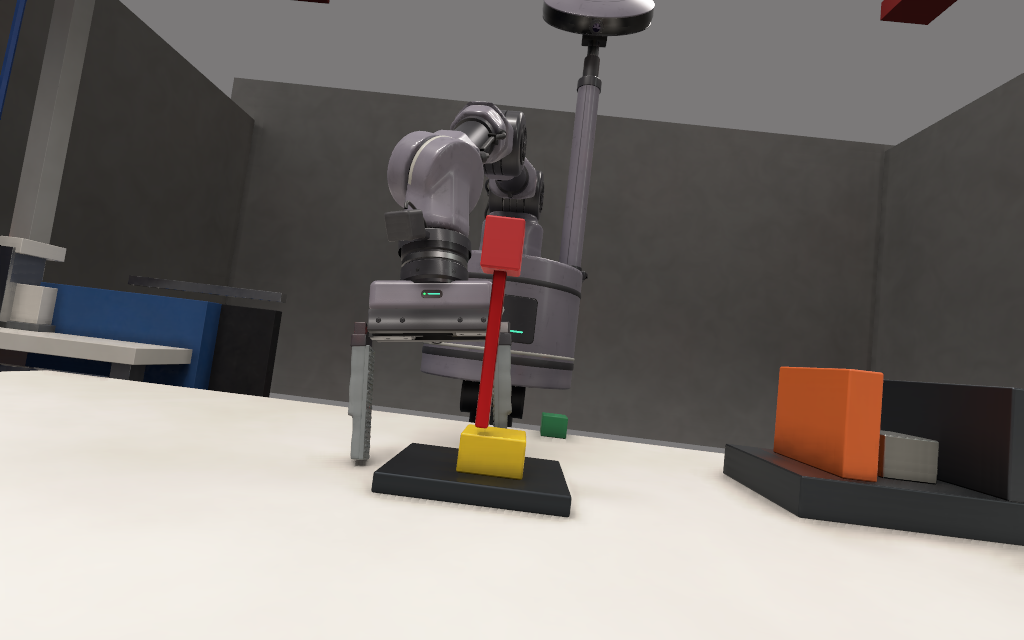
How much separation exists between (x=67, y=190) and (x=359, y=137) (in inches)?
137.44

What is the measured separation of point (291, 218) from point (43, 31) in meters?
3.152

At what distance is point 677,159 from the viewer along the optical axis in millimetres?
6921

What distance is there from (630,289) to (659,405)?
161.4 cm

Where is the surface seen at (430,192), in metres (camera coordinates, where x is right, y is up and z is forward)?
(-0.075, 0.118, 0.459)

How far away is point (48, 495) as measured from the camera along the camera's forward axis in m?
0.274

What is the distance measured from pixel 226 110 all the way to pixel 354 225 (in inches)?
83.46

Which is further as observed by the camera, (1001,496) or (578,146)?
(578,146)

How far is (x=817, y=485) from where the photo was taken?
417 millimetres

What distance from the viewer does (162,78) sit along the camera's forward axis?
534.4 cm

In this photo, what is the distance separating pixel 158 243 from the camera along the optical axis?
5.560 metres

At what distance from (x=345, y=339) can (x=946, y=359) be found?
7.223m

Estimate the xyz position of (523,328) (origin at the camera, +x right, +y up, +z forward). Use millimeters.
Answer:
(22, -17, 970)

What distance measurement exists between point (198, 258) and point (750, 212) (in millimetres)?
7301

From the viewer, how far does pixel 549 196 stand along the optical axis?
6922 mm

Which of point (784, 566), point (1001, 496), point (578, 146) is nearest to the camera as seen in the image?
point (784, 566)

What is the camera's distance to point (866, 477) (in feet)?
1.398

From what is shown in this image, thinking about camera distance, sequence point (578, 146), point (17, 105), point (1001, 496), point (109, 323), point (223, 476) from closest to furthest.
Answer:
point (223, 476) → point (1001, 496) → point (578, 146) → point (109, 323) → point (17, 105)

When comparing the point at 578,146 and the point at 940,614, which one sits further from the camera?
the point at 578,146

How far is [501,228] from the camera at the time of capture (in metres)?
0.372

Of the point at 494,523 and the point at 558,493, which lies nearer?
the point at 494,523

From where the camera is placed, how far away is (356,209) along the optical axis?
22.863 feet

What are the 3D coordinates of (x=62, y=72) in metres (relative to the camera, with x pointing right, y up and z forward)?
(-2.160, 1.189, 2.383)
